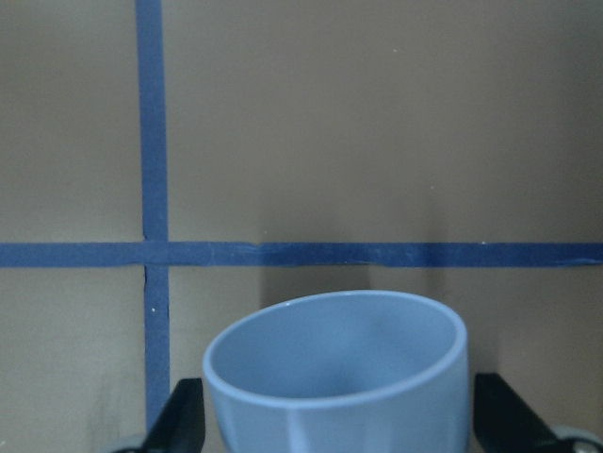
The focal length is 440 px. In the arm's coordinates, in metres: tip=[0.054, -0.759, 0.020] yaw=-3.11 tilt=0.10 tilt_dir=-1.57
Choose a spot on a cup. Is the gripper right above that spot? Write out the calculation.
Cup: pixel (336, 372)
Going straight down, the gripper lands at: (336, 385)
Gap right in the image ≈ 0.001 m
Gap up in the image ≈ 0.002 m
Image right, in the arm's axes = (cos(yaw), sin(yaw)) = (cos(-3.11), sin(-3.11)) = (-1.000, -0.032)
Image up, in the arm's axes = (-sin(yaw), cos(yaw)) = (0.032, -1.000)
Move = gap right * image right + gap up * image up = 0.001 * (-1.000, -0.032) + 0.002 * (0.032, -1.000) = (-0.001, -0.002) m
Target = tip + move = (0.054, -0.759) + (-0.001, -0.002) = (0.053, -0.761) m
Length of the move = sqrt((-0.001)^2 + (-0.002)^2) = 0.002 m
Lined up (within 0.02 m)? 0.002 < 0.02, so yes
